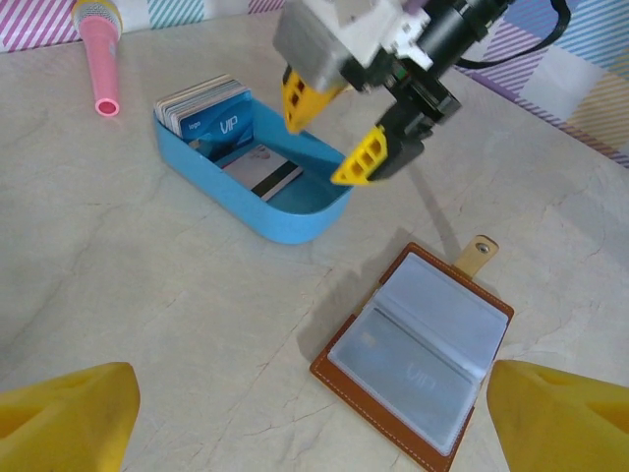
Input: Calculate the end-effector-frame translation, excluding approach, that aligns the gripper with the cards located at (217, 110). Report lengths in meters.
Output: 0.082 left, 0.023 up
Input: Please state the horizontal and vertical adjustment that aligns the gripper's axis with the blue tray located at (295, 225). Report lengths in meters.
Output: 0.011 left, 0.051 down
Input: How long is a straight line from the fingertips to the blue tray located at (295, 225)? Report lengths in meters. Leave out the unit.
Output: 0.211
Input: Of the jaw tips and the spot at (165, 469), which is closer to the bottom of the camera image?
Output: the spot at (165, 469)
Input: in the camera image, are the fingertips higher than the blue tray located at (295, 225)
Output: no
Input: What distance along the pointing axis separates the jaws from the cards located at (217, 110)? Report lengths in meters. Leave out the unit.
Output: 0.293
